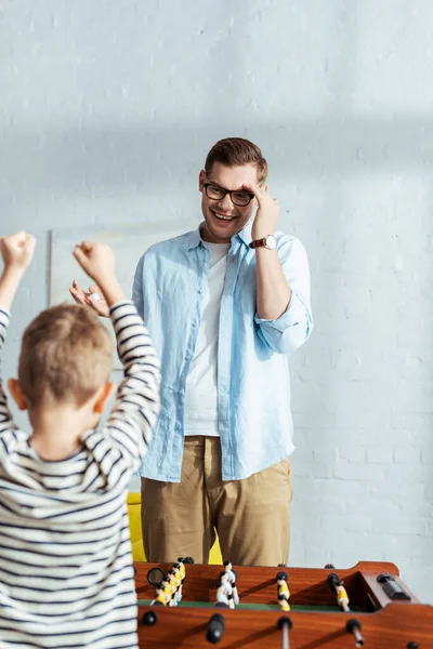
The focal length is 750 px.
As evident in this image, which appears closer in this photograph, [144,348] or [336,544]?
[144,348]

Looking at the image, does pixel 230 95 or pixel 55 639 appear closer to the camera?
pixel 55 639

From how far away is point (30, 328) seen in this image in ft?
3.92

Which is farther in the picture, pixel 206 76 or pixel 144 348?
pixel 206 76

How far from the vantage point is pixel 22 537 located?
1.13 metres

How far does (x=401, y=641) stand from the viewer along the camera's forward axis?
1279 mm

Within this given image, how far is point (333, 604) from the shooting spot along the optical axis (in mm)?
1565

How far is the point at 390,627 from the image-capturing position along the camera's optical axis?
129cm

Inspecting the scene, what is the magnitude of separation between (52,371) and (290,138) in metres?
2.46

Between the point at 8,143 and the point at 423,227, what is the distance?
2.00 meters

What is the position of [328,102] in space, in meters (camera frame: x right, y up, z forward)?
(0.50, 1.00, 3.34)

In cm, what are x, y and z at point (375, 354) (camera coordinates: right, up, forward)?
(70, -13, 330)

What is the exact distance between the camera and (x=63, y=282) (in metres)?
3.57

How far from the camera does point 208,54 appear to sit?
342 centimetres

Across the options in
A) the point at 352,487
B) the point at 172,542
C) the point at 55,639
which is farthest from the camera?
the point at 352,487

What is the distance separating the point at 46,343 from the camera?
3.80 ft

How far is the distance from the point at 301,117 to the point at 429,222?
29.1 inches

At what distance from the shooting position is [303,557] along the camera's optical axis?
3340 millimetres

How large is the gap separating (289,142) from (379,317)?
0.88 m

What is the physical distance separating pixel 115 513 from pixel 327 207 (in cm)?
240

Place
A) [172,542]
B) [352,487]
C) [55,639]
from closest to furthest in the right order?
[55,639] < [172,542] < [352,487]

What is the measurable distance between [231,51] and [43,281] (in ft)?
4.55

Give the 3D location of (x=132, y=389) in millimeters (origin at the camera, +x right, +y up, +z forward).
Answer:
(-140, -109, 1242)
